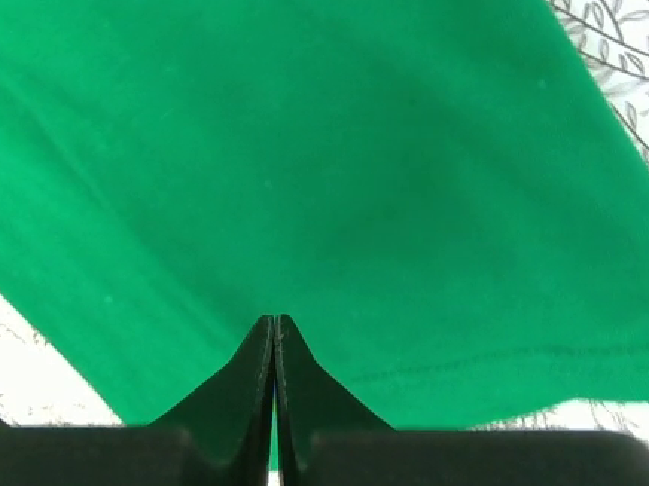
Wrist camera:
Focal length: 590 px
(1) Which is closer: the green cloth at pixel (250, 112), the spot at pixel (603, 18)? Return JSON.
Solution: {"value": "spot at pixel (603, 18)"}
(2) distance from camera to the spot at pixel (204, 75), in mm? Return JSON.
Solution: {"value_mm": 151}
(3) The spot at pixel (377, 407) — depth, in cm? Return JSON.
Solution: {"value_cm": 20.7}
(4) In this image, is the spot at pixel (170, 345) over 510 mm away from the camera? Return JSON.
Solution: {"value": false}
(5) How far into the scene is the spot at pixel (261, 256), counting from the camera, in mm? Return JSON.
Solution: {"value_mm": 180}
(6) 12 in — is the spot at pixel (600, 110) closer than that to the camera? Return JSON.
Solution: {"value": true}
